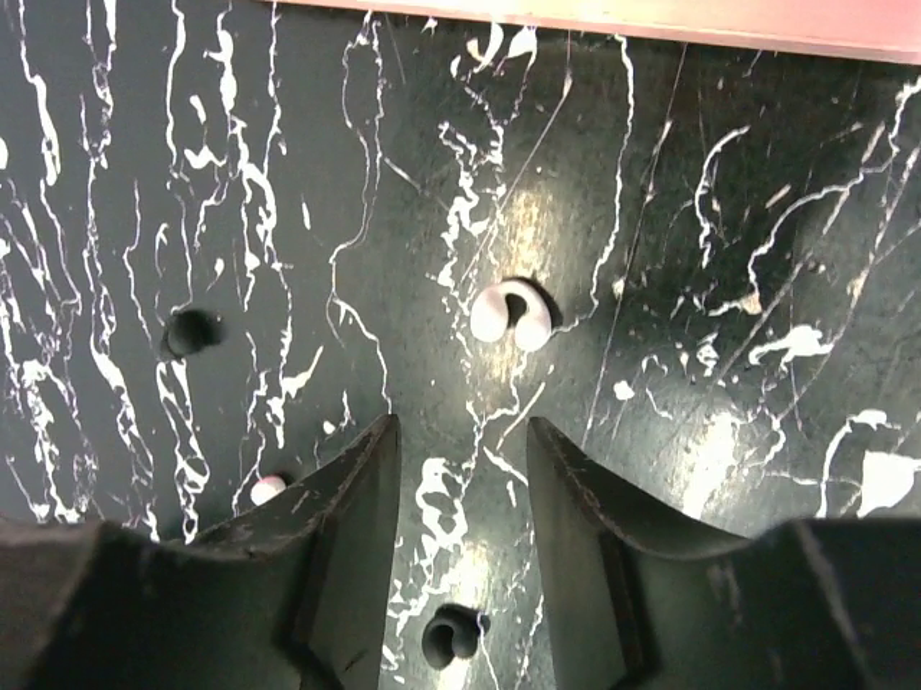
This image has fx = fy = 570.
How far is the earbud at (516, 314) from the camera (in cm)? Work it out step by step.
Real size ≈ 2.7 cm
Edge pixels: (473, 304), (550, 322)
Size in pixels = √((550 − 473)² + (322 − 304)²) = 79 px
Distance = focal length × real size / size in pixels = 570 × 2.7 / 79 = 19.5 cm
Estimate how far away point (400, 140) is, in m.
0.203
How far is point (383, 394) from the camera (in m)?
0.240
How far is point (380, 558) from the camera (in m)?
0.112
